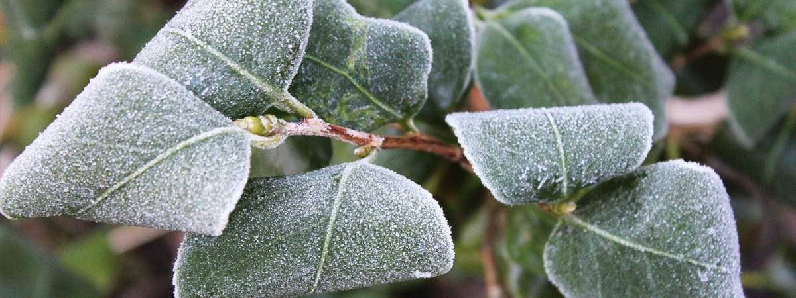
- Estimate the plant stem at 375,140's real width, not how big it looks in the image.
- The plant stem at 375,140: about 0.2 cm.
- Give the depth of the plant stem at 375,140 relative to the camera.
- Estimated at 16.0 cm.
